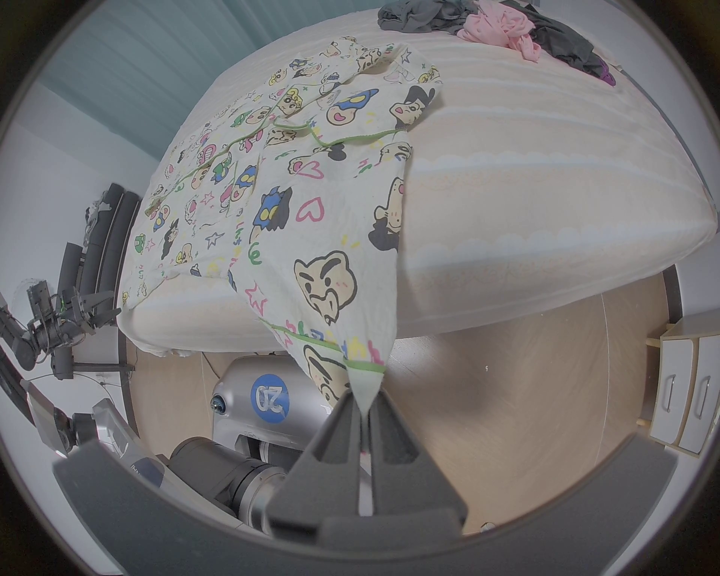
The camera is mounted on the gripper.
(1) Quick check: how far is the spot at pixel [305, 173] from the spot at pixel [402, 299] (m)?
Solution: approximately 0.124 m
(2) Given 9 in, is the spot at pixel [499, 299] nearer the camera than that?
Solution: yep
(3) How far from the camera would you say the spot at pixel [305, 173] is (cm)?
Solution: approximately 13.7 cm
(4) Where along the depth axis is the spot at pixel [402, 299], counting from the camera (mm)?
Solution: approximately 141 mm
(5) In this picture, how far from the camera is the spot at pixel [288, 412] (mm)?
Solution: approximately 304 mm
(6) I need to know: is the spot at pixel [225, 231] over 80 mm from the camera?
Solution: yep
